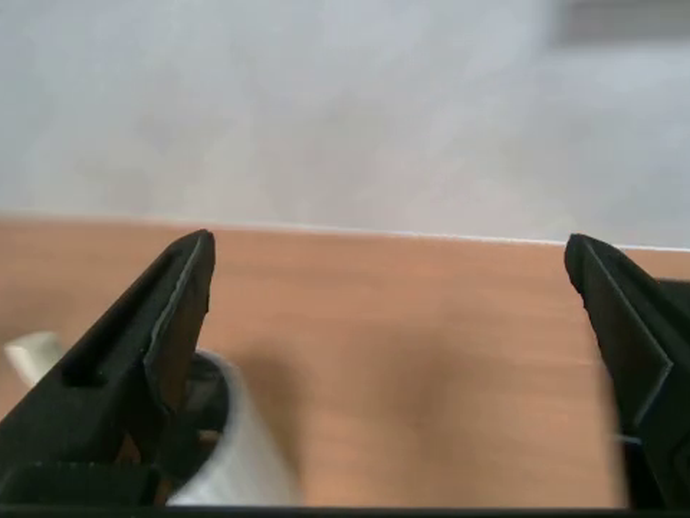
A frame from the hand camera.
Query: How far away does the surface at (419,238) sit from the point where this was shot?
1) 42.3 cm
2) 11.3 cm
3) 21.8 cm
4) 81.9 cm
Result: 4
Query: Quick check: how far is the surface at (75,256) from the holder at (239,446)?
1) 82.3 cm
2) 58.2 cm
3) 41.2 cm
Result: 1
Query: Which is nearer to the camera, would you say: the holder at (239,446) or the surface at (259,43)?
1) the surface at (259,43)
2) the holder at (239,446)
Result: 2
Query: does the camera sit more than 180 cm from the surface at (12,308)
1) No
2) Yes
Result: 1
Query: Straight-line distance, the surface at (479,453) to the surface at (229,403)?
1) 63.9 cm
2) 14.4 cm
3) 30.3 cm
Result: 3
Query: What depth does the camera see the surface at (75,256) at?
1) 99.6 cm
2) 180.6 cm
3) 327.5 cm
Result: 1
